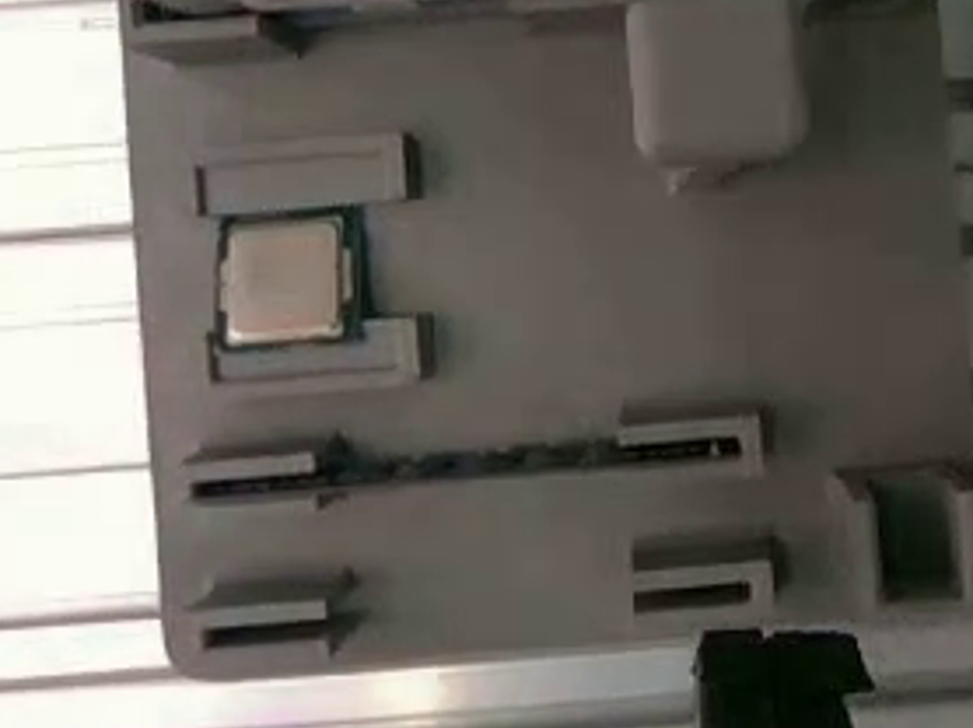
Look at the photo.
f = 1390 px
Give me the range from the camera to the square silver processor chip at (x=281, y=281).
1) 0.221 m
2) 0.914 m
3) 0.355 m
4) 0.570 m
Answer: 3
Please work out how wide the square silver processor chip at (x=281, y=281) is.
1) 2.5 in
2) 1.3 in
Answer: 2
